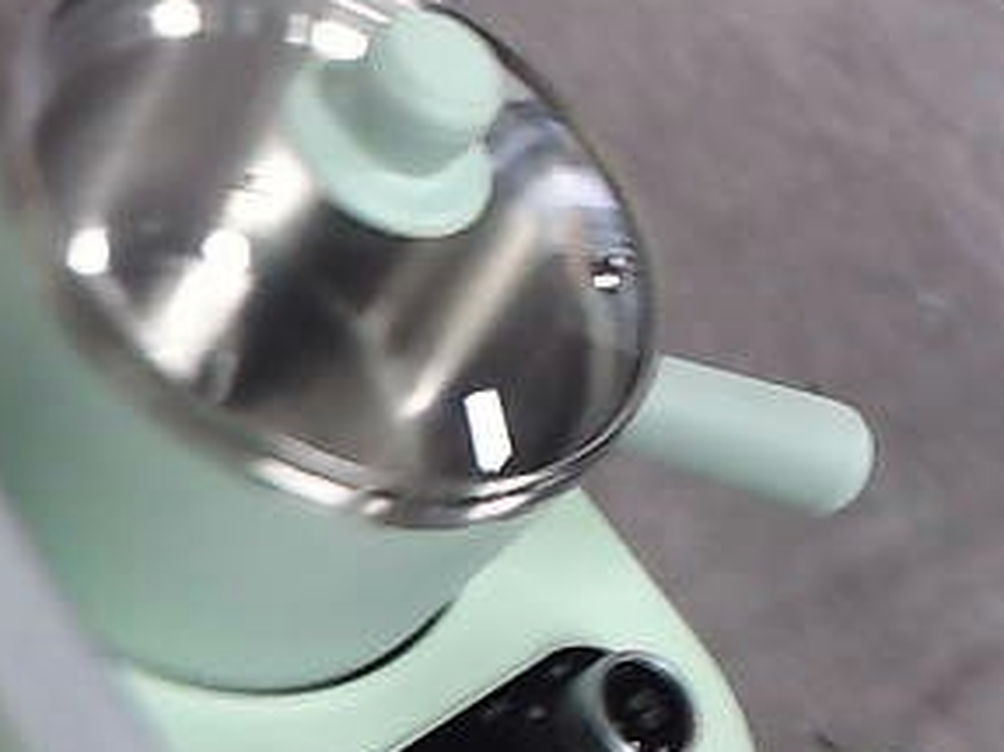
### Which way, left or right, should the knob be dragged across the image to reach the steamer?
left

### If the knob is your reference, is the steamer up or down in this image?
down

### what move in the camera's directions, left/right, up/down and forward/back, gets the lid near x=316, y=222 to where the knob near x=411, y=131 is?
right: 0.019 m, then up: 0.018 m, then back: 0.006 m

